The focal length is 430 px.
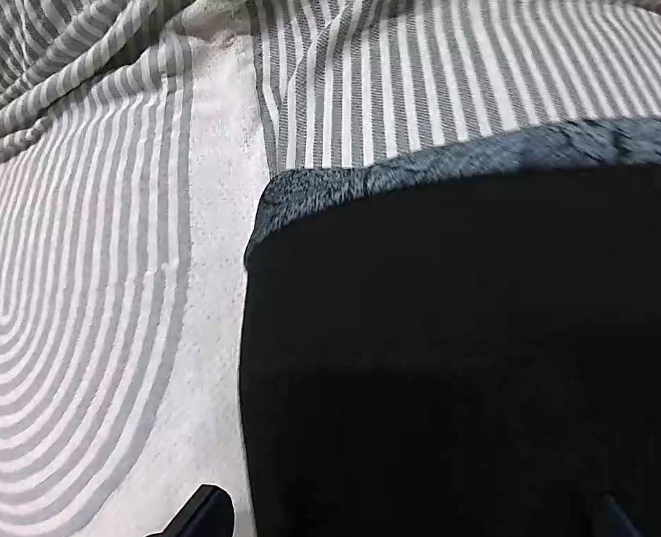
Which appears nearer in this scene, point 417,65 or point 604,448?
point 604,448

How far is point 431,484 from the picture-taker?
82 mm

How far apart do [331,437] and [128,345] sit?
14.5cm

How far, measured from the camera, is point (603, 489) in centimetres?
7.0

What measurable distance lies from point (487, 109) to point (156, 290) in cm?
20.7

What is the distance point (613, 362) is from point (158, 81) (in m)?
0.342

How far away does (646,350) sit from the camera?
7.9cm

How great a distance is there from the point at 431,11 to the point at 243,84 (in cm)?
14.8

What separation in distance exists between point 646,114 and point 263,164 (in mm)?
239

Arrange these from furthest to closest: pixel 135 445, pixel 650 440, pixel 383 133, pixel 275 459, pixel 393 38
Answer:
pixel 393 38
pixel 383 133
pixel 135 445
pixel 275 459
pixel 650 440

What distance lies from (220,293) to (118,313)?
57 mm

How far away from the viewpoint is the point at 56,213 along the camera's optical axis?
25.4cm

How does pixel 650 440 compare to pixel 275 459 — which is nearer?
pixel 650 440

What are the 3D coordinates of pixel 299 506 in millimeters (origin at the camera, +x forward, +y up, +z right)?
(90, -54, -9)

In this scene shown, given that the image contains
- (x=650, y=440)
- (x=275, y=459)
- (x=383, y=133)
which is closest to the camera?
(x=650, y=440)

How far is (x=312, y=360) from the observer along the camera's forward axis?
102 millimetres

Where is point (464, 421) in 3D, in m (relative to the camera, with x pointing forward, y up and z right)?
(0.086, -0.033, 0.029)

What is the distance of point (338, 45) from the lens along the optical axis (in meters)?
0.281

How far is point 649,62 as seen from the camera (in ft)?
0.782

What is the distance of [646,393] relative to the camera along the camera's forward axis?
75mm

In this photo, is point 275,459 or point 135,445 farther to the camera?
point 135,445

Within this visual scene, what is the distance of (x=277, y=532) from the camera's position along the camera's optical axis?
0.295ft

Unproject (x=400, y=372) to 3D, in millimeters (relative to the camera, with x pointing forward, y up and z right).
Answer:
(94, -23, 16)
